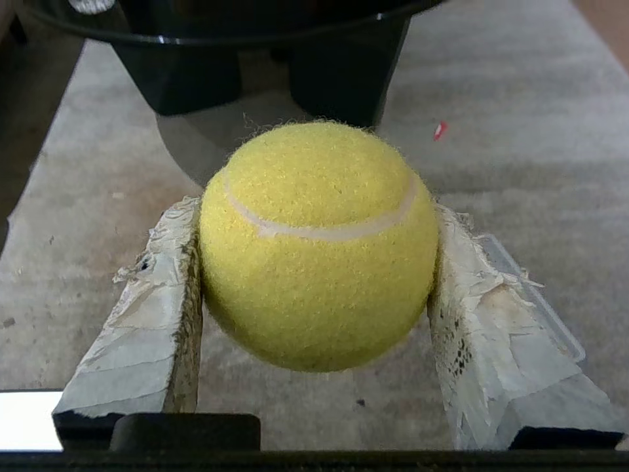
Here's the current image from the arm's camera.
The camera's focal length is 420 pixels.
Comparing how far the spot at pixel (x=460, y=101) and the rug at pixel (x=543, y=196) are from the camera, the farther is the spot at pixel (x=460, y=101).
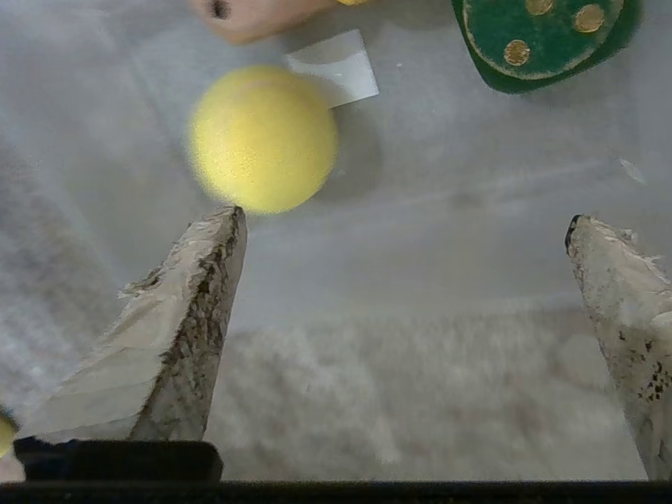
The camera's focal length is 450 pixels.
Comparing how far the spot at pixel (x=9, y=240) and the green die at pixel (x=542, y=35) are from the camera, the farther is the spot at pixel (x=9, y=240).
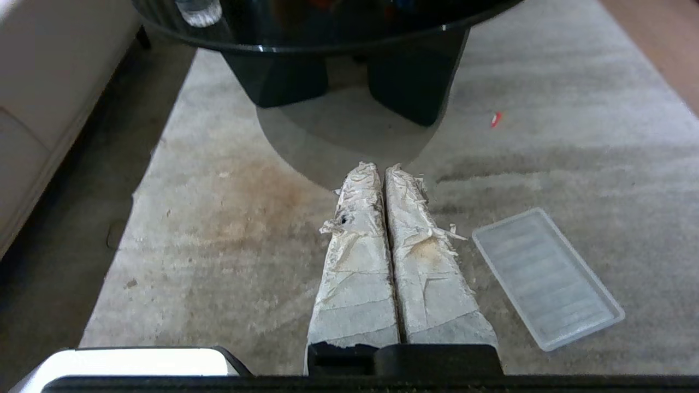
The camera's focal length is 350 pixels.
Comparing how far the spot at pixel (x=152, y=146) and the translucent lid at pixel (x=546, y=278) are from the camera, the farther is the spot at pixel (x=152, y=146).
